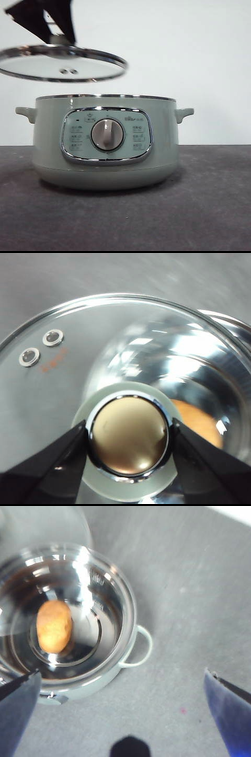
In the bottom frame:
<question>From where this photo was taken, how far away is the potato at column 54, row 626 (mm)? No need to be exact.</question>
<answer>377 mm.</answer>
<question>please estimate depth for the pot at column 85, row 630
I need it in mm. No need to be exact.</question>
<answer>474 mm.</answer>
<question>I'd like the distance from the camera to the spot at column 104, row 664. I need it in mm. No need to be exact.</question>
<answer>345 mm.</answer>
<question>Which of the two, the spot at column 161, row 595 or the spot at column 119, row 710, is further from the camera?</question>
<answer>The spot at column 161, row 595.</answer>
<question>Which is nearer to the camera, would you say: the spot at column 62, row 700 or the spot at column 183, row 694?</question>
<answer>The spot at column 62, row 700.</answer>
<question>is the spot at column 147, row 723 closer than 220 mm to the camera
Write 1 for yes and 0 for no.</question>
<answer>0</answer>
